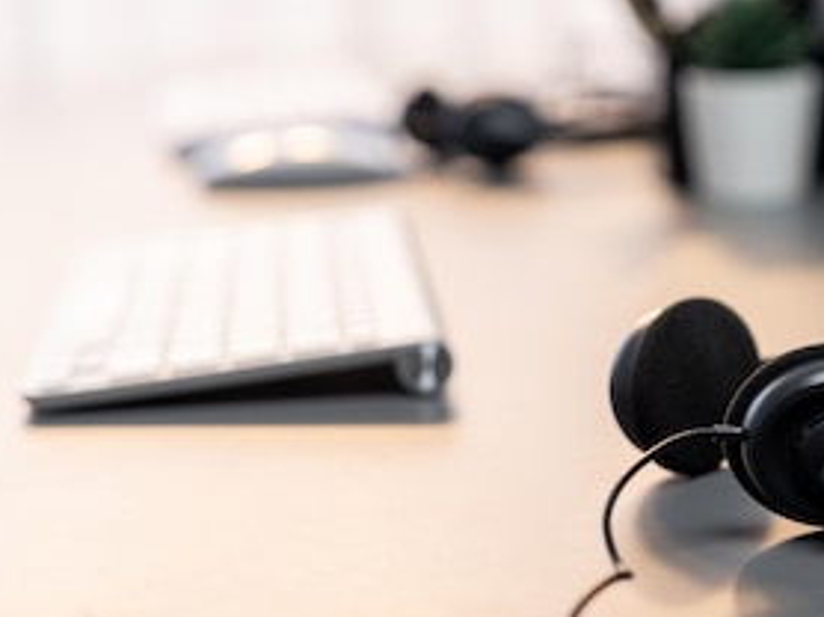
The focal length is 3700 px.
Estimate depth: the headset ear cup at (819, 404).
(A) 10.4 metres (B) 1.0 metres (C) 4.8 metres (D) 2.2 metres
(B)

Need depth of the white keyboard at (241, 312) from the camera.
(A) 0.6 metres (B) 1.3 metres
(B)

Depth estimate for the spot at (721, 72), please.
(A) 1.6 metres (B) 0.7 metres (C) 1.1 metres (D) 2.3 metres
(A)

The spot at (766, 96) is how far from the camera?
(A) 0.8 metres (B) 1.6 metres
(B)

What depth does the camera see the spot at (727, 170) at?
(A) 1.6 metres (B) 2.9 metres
(A)

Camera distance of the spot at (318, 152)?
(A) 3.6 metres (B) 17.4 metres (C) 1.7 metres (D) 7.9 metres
(C)

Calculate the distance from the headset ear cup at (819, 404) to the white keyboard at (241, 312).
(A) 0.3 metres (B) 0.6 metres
(A)

